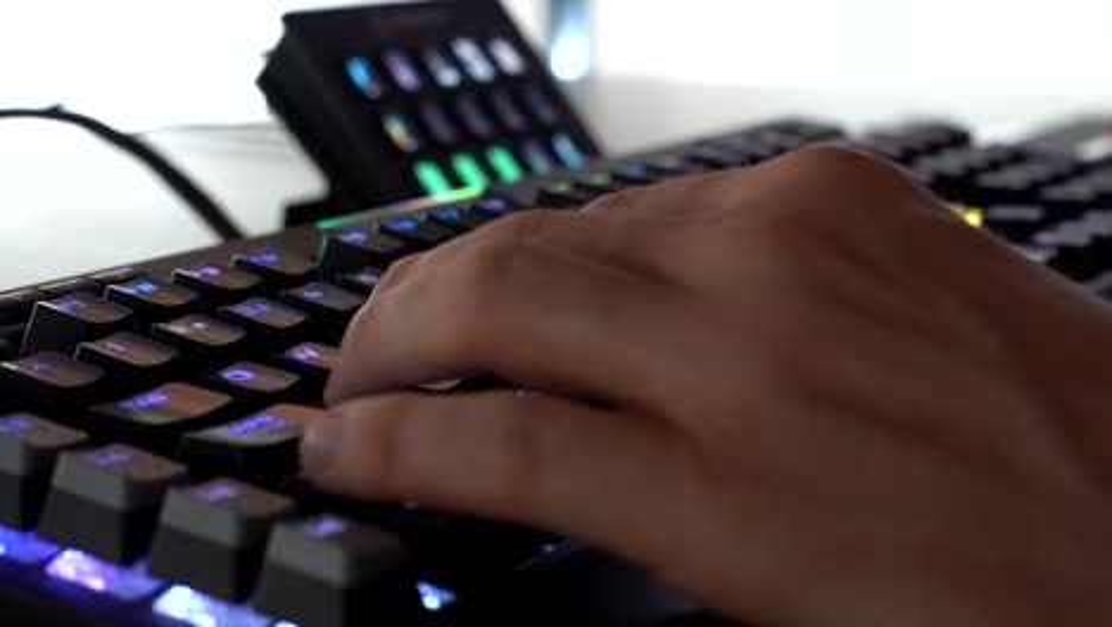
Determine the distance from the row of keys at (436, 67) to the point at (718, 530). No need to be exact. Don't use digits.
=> Fifty-two centimetres
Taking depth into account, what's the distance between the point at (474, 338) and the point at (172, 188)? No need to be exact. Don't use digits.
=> Forty centimetres
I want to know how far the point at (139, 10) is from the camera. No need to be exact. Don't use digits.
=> One hundred five centimetres
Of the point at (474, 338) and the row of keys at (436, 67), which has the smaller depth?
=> The point at (474, 338)
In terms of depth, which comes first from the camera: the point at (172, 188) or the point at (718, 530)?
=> The point at (718, 530)
